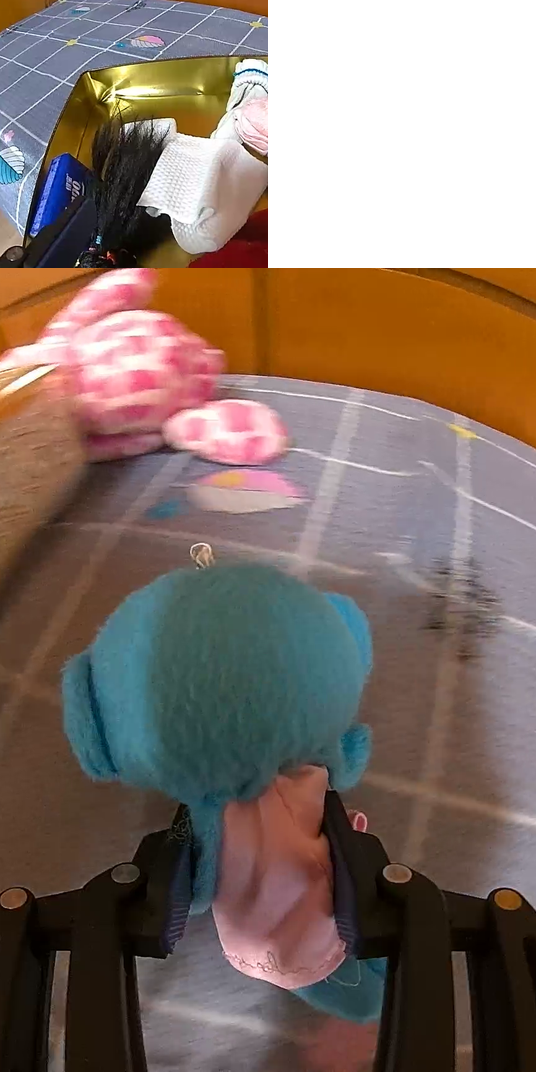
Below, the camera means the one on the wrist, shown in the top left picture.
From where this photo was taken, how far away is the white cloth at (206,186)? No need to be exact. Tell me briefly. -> Around 7 inches.
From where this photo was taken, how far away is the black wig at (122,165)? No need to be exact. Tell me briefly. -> Around 8 inches.
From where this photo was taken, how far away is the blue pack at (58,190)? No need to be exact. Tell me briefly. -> Around 7 inches.
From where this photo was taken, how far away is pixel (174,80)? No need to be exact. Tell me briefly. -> Around 12 inches.
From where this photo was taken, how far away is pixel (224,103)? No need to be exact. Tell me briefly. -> Around 12 inches.
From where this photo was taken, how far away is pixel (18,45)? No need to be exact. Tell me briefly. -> Around 22 inches.
